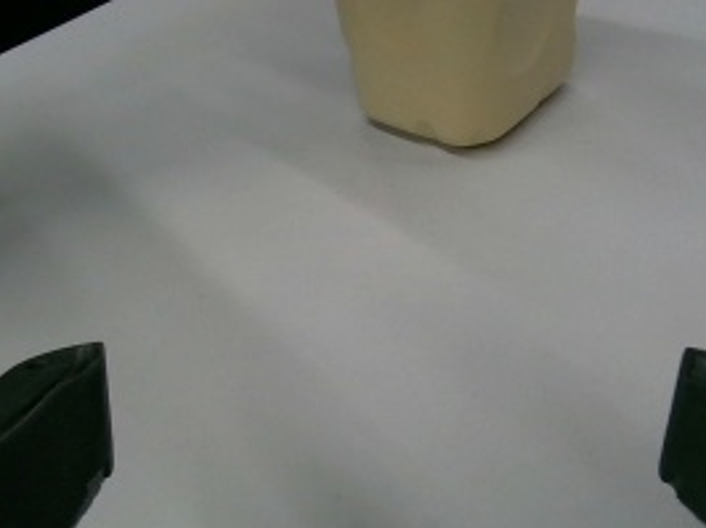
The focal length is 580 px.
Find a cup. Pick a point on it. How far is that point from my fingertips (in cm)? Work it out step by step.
Where the fingertips would meet: at (371, 351), depth ≈ 11.2 cm
Cup: at (457, 65), depth ≈ 22.2 cm
Forward = object depth - fingertip depth = 22.2 - 11.2 = 11.0 cm
Right of the fingertips ≈ 4.2 cm
Down from the fingertips ≈ -10.4 cm
Straight-line distance = √(forward² + right² + down²) = √(11.0² + 4.2² + (-10.4)²) = 15.7 cm
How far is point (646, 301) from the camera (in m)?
0.184
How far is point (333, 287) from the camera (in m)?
0.222
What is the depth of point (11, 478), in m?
0.062
